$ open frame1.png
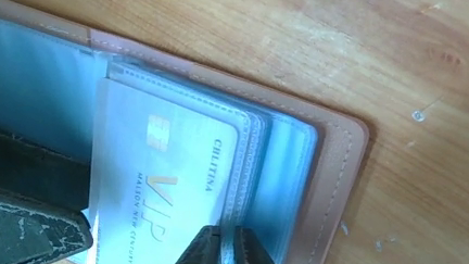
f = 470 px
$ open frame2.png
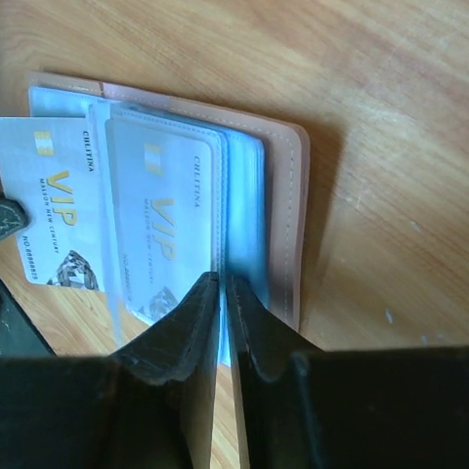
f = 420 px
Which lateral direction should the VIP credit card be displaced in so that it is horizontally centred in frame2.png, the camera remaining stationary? Right.
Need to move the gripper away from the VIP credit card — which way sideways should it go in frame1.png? Right.
